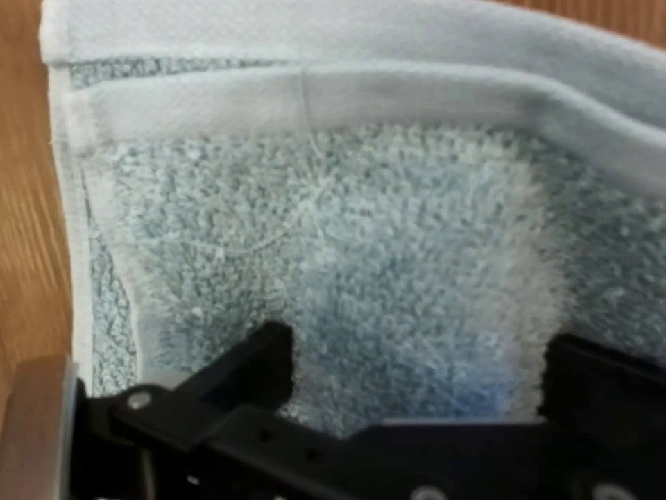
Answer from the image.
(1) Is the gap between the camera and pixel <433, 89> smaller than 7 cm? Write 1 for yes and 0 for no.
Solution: 0
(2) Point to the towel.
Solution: <399, 223>
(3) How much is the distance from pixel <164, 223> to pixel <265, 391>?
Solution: roughly 5.1 cm
